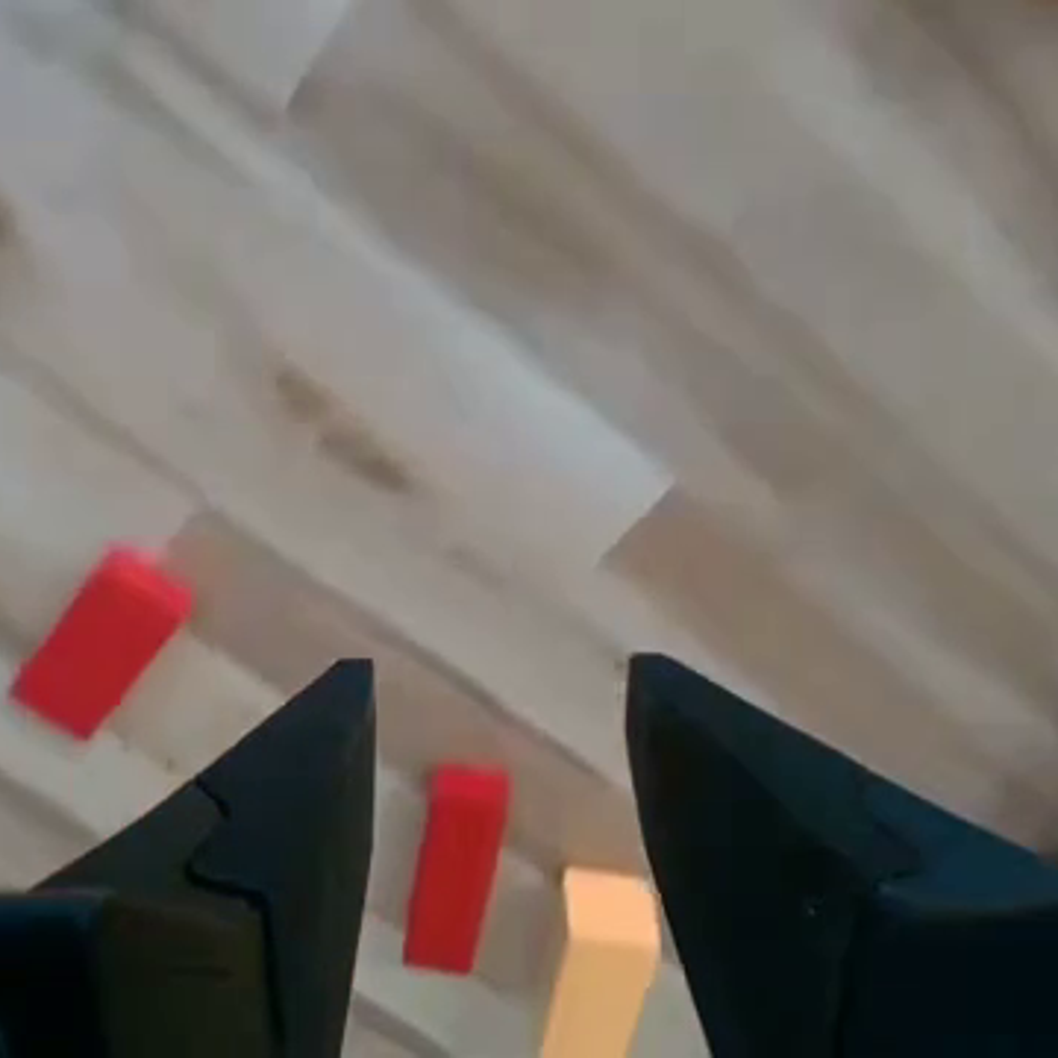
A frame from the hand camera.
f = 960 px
Q: Seen from behind a backlit sign showing this photo, does the red block seen at (130, 606) appear to the right or left of the orange block seen at (615, 938)?
A: Right.
Q: If the red block seen at (130, 606) drifted to the left in the image and the orange block seen at (615, 938) didn't move, would the two get closer horizontally?
A: No.
